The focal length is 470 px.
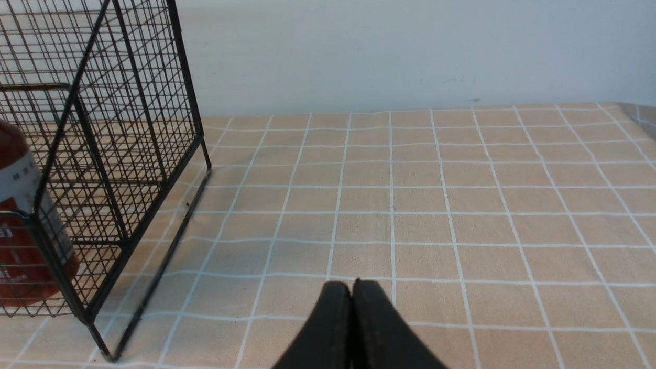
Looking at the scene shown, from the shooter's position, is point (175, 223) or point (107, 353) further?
point (175, 223)

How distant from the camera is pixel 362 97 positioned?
0.61 m

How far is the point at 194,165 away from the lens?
0.50 metres

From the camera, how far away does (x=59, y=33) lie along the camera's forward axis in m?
0.57

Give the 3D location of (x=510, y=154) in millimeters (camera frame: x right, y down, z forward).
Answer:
(188, -31, 493)

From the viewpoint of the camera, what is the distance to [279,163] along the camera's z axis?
50.4 centimetres

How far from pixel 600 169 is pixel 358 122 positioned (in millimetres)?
262

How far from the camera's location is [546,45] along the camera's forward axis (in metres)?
0.57

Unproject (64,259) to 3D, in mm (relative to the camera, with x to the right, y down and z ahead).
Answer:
(-165, 47, 297)

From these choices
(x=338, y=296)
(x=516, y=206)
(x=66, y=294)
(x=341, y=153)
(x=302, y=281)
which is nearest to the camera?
(x=338, y=296)

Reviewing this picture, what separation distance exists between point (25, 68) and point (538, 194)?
2.079 feet

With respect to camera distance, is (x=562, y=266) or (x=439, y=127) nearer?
(x=562, y=266)

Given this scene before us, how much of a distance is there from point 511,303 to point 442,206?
0.12m

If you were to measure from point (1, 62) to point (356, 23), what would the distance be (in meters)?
0.46

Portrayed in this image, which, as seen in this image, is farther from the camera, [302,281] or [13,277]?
[302,281]

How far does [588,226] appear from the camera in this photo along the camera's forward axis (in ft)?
1.29

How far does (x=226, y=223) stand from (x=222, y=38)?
0.27m

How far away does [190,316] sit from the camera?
0.33 m

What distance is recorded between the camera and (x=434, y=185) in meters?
0.45

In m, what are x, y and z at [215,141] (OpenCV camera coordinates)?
(-0.131, -0.050, 0.551)

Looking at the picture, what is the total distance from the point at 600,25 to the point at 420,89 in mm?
212

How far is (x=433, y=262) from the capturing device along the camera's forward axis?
364 mm

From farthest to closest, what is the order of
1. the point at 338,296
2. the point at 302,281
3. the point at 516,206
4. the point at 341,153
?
the point at 341,153 > the point at 516,206 > the point at 302,281 > the point at 338,296
